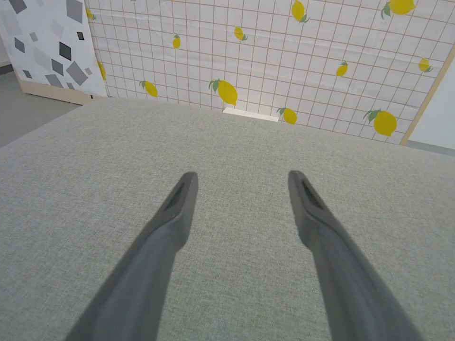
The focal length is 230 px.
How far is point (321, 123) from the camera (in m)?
0.886
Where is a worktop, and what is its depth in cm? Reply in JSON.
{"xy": [240, 137], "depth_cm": 33.9}
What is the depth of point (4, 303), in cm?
15.1
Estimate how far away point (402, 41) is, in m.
0.681
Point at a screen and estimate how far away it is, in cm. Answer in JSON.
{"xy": [264, 47], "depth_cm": 78.4}
